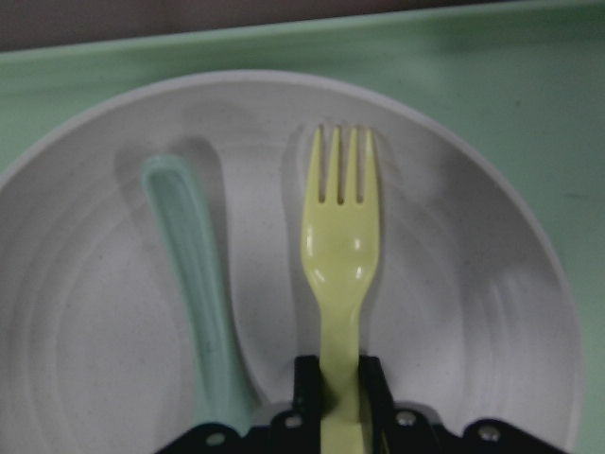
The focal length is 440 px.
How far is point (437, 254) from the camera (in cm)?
14.9
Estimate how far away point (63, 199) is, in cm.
13.2
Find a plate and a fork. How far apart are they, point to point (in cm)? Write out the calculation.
Plate: at (469, 323), depth: about 15.4 cm
Fork: at (341, 222), depth: about 14.2 cm
Offset in the image plane: about 5.8 cm
Depth offset = 15.4 - 14.2 = 1.2 cm
Distance = sqrt(offset in the image plane^2 + depth offset^2) = sqrt(5.8^2 + 1.2^2) = 5.9 cm
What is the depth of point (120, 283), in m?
0.145
